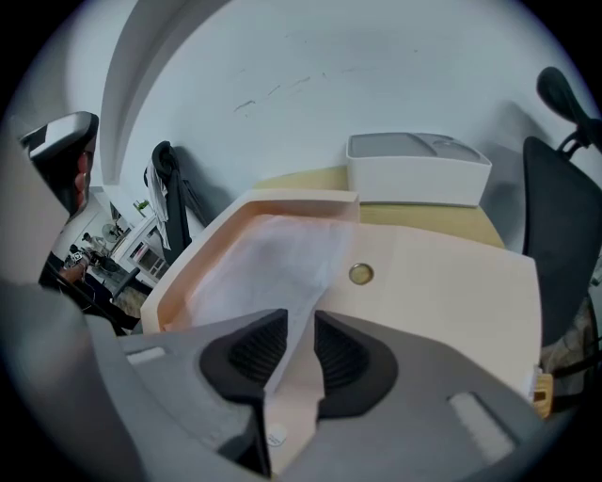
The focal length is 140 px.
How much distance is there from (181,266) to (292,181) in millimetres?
366

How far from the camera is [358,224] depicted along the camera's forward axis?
215mm

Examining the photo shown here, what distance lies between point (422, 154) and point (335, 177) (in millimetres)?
221

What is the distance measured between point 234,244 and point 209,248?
5.0 centimetres

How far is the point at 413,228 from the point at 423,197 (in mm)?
76

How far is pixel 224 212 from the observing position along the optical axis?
25.8 cm

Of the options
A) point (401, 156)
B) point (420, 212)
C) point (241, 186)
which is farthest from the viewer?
point (241, 186)

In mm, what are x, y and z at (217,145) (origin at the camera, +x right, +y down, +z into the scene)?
(-320, -362, 437)

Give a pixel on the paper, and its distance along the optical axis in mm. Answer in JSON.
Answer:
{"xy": [263, 273], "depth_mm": 206}

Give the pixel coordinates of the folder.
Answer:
[442,293]

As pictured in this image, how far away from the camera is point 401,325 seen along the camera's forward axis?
11.5cm

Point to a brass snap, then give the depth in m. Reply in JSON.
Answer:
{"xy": [360, 273], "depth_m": 0.165}

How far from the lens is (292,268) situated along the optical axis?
0.199 m

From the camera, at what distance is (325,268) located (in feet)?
0.604

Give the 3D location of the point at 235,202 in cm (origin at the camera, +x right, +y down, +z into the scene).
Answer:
(-13.4, -7.6, 26.9)

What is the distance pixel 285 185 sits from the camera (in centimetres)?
41.4

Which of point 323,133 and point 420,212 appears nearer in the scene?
point 420,212

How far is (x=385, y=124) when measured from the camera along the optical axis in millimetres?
272

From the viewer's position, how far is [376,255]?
173mm

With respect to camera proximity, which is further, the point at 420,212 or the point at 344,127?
the point at 344,127
